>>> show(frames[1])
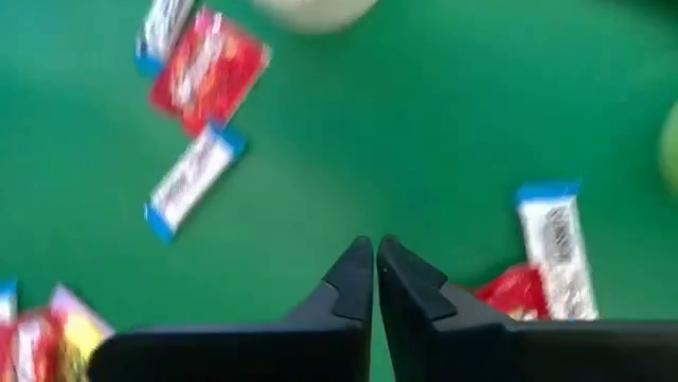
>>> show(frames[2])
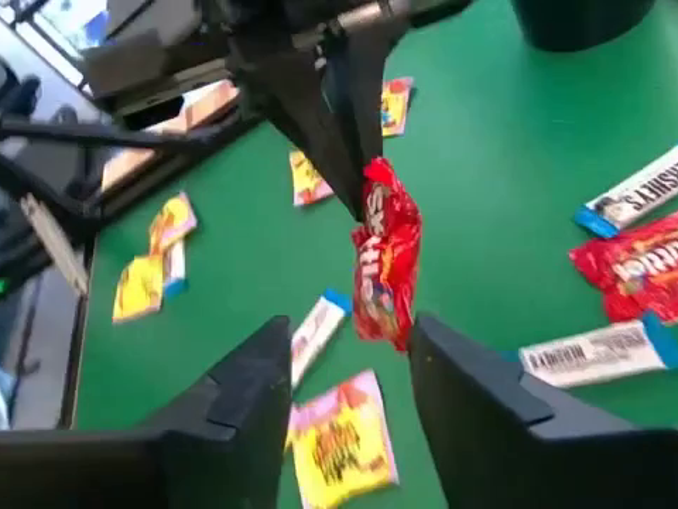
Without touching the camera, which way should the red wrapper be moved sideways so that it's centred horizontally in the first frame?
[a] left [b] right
[b] right
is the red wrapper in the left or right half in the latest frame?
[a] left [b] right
[b] right
